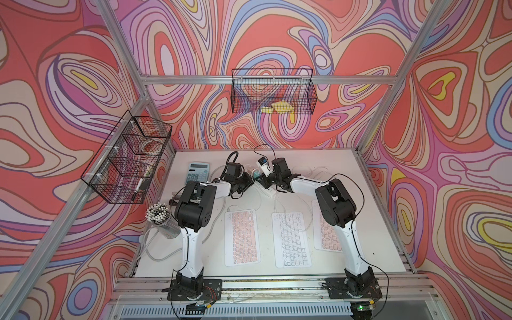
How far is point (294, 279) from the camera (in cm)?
78.4
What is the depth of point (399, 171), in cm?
92.4
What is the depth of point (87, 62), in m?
0.651
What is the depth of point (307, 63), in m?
0.886
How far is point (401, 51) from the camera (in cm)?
83.9
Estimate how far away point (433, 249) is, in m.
0.745
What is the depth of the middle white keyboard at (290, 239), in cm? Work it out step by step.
True size ≈ 14.8 cm
Opposite edges: (274, 240), (307, 238)
Size in the image = sqrt((307 - 274)^2 + (240 - 238)^2) = 33 px
Focal length ≈ 200 px
Distance from the camera = focal length * true size / size in the image = 200 * 14.8 / 33 = 89.7 cm
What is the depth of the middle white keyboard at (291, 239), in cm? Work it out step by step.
True size ≈ 24.3 cm
Opposite edges: (289, 211), (293, 267)
Size in the image = sqrt((293 - 289)^2 + (267 - 211)^2) = 56 px
Distance from the camera = focal length * true size / size in the image = 200 * 24.3 / 56 = 86.8 cm
